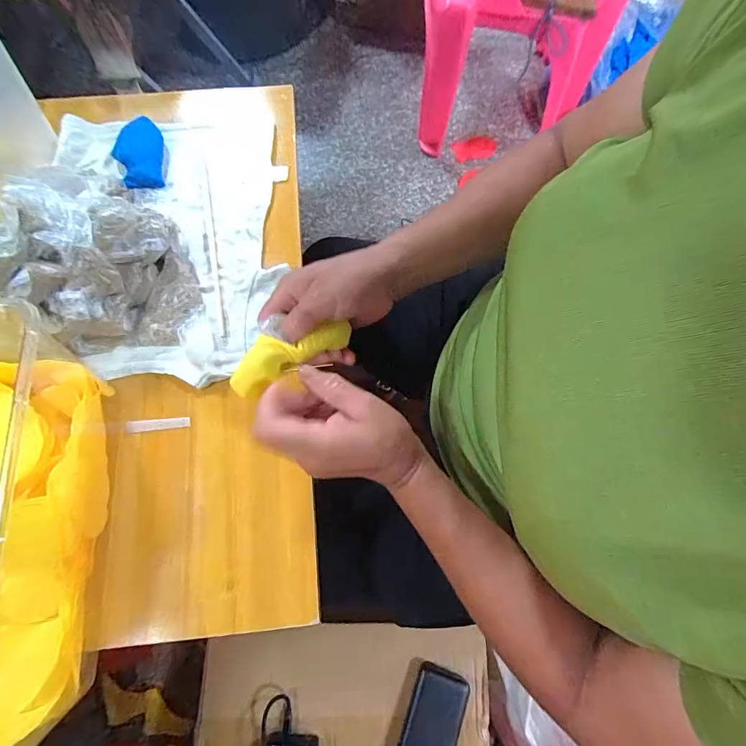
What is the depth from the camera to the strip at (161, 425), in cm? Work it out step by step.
Edges: (125, 428), (190, 422)
True size across the line of sight: about 6.2 cm
Size in the image = sqrt((190 - 125)^2 + (428 - 422)^2) = 65 px
Focal length: about 410 px
Distance = focal length * true size / size in the image = 410 * 6.2 / 65 = 39.1 cm
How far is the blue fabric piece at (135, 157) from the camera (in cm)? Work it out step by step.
Edges: (139, 116), (139, 189)
True size across the line of sight: about 8.2 cm
Size in the image = 189 - 116 = 73 px
Distance = focal length * true size / size in the image = 410 * 8.2 / 73 = 46.1 cm
